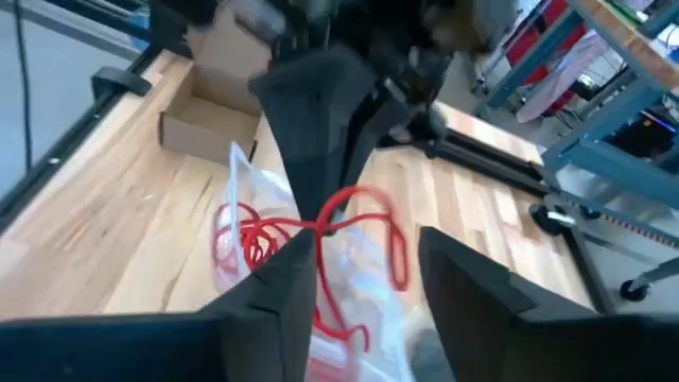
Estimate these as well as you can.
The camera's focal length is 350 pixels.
fingertips to the bag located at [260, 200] - 311 millimeters
the cardboard box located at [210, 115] left/right from fingers - left: 180 millimeters
forward gap from the fingertips along the approach axis to the cardboard box - 361 millimeters
